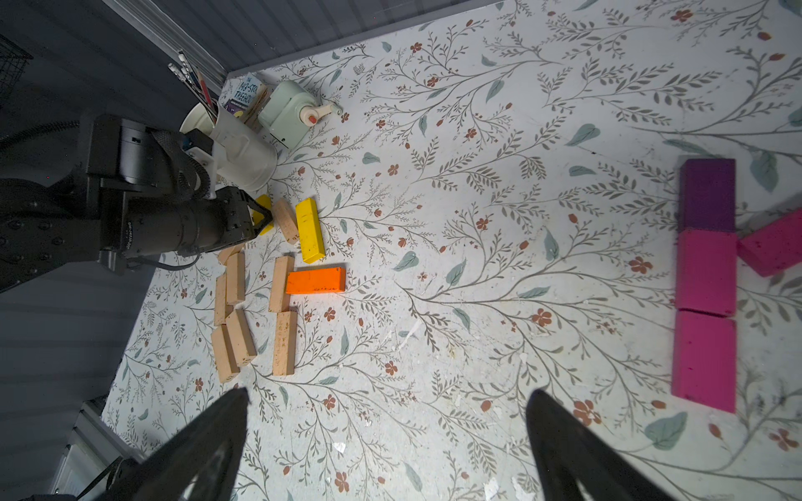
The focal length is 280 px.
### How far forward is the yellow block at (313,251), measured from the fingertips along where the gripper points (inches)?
~11.2 inches.

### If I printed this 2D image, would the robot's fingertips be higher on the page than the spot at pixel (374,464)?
Yes.

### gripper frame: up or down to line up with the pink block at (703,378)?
Down.

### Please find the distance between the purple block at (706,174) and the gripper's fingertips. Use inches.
~12.4 inches.

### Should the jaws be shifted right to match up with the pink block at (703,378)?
Yes.

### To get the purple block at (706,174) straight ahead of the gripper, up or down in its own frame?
Up.

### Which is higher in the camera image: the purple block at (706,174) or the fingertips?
The purple block at (706,174).

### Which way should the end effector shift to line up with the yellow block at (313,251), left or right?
Left.

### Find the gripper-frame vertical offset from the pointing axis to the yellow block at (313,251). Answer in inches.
Down: 3.7 inches.

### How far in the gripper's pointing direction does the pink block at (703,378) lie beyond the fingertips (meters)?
~0.081 meters.

